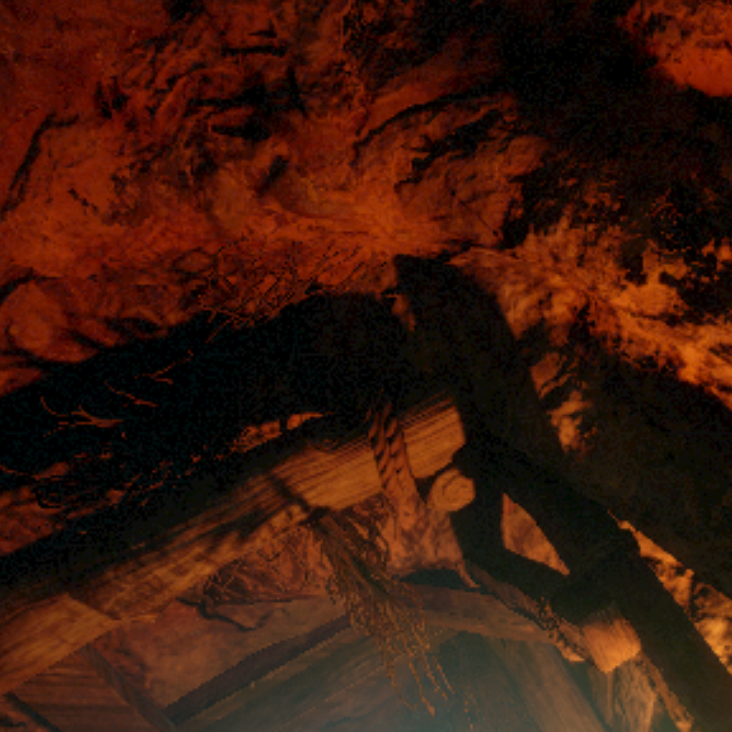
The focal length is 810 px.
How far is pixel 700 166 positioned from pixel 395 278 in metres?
1.56

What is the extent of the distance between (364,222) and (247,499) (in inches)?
43.2

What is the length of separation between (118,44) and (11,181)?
0.55 metres

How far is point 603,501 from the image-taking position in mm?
2924

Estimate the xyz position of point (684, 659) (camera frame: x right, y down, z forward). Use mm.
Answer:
(1067, 958, 2651)

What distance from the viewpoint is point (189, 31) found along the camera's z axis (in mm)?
2510

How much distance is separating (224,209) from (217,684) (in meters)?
3.37

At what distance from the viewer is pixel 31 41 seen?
2.44 meters

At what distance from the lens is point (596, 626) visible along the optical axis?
2707mm

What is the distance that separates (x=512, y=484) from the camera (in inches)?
131

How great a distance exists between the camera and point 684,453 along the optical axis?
259cm

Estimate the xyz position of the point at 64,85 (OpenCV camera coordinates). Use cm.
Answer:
(-87, -85, 254)

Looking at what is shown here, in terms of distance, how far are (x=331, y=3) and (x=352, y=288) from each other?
1224 millimetres

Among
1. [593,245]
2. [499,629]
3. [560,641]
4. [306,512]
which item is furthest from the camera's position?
[499,629]

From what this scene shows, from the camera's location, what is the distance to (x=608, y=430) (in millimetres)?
2818

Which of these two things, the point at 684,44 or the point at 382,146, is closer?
the point at 684,44

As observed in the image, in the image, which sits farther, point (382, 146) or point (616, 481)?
point (616, 481)

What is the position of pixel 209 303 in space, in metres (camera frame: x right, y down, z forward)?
(-0.58, -0.27, 3.36)

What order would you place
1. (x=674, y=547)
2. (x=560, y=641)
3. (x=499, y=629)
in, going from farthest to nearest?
1. (x=499, y=629)
2. (x=560, y=641)
3. (x=674, y=547)

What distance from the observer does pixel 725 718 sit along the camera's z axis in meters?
2.52

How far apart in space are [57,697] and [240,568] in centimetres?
96

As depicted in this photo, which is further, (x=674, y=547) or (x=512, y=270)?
(x=512, y=270)

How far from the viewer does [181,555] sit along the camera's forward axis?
10.1 ft
